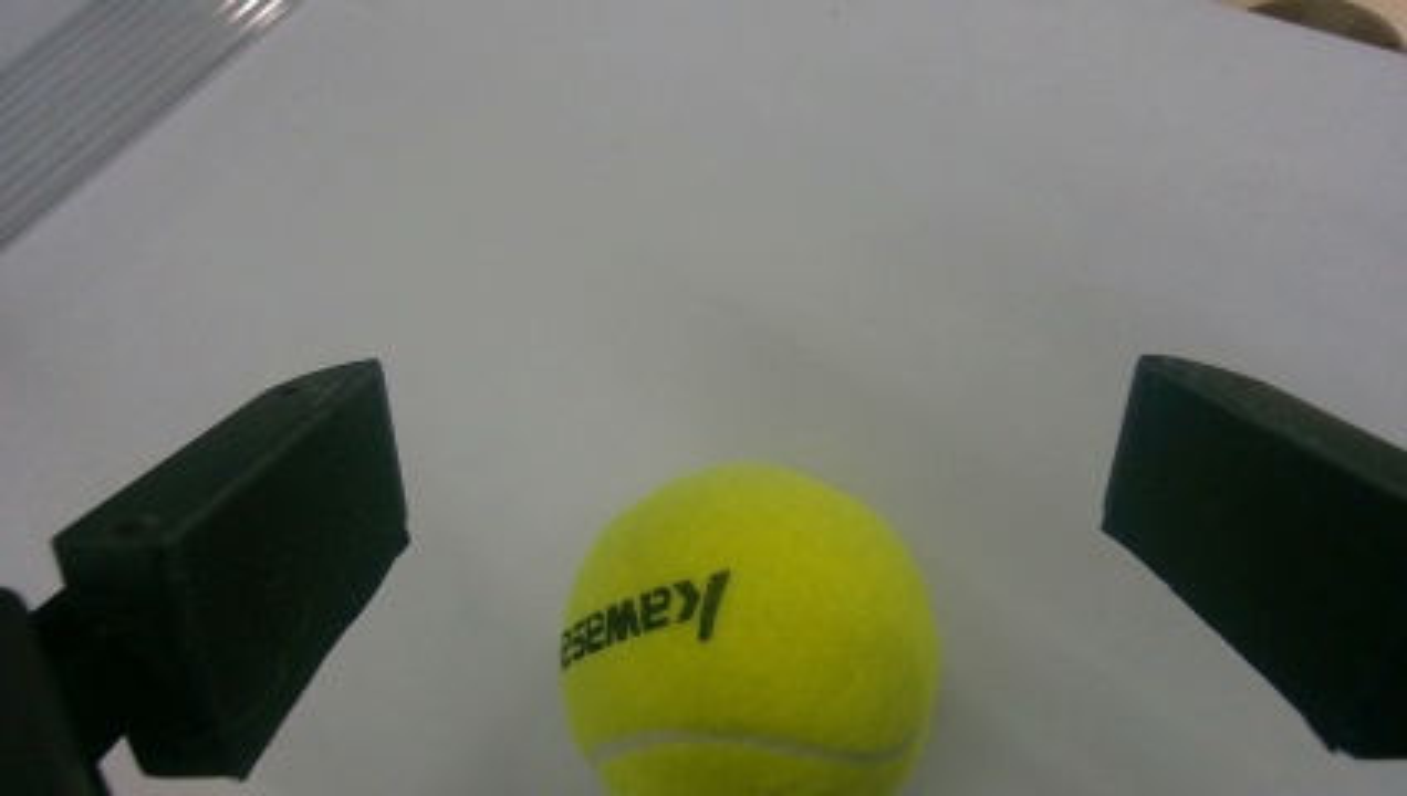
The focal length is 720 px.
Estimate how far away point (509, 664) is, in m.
0.170
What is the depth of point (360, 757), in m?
0.167
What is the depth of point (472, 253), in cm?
22.4
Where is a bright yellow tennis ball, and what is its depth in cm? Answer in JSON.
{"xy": [748, 638], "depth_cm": 10.2}
